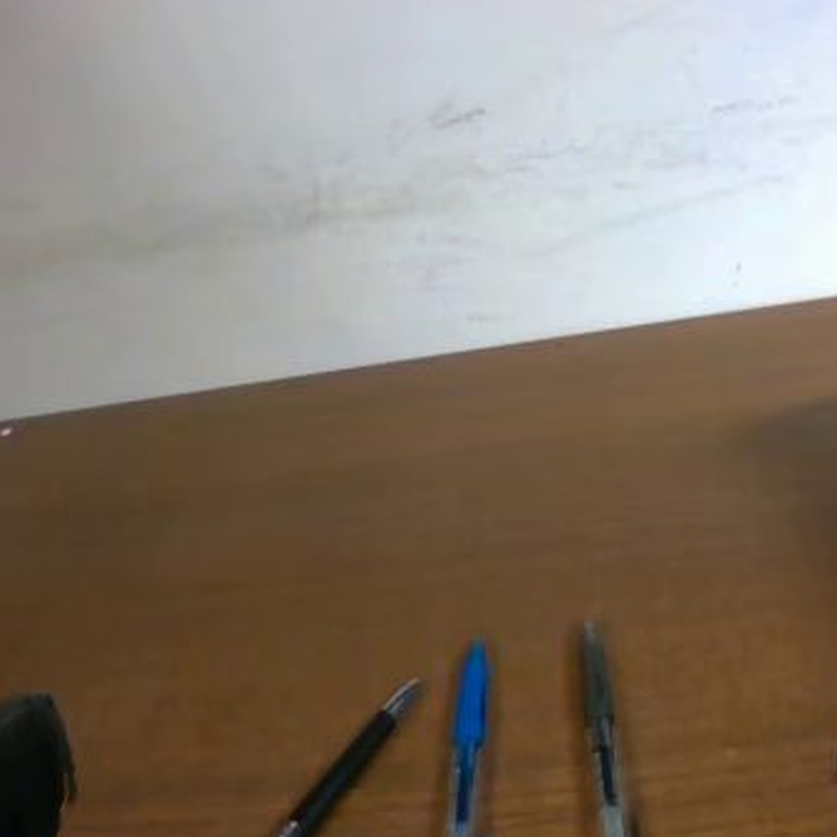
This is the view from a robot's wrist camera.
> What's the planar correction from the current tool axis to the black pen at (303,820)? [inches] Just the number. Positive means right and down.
[-2.2, 6.5]
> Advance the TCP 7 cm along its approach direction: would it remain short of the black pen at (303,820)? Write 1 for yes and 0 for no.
1
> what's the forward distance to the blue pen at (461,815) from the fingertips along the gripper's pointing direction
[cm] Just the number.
11.7
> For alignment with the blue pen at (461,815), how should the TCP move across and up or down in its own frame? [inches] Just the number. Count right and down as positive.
[-0.1, 6.2]
